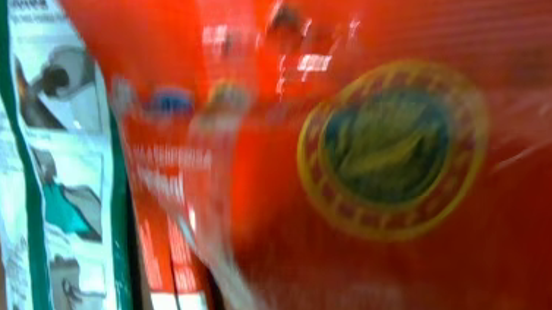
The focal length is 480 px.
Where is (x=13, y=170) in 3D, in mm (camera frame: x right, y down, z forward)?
(-137, 8, 267)

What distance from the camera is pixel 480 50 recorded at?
0.081 metres

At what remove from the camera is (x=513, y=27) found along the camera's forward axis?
7.9 cm

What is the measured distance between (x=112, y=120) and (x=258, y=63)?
0.121 metres

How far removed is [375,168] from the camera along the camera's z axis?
76mm

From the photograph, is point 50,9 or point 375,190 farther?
point 50,9

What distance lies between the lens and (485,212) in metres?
0.068

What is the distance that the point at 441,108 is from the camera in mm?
75

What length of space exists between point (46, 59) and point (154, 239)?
93 mm

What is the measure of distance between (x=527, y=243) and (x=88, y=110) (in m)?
0.185

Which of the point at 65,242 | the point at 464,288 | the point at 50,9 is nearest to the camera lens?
the point at 464,288

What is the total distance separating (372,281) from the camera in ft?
0.235

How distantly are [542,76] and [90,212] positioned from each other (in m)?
0.188

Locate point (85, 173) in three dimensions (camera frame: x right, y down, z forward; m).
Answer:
(-0.080, 0.008, 0.212)

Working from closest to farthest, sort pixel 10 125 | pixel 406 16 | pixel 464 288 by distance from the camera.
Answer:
pixel 464 288, pixel 406 16, pixel 10 125

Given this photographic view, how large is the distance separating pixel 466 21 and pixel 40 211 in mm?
230

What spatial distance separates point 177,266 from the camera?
0.178 meters

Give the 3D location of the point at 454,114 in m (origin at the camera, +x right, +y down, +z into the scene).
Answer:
(0.029, -0.006, 0.074)

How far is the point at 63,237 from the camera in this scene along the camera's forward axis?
0.231 metres

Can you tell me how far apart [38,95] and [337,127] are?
0.588 ft

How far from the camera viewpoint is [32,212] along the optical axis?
0.838ft

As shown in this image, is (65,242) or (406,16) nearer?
(406,16)
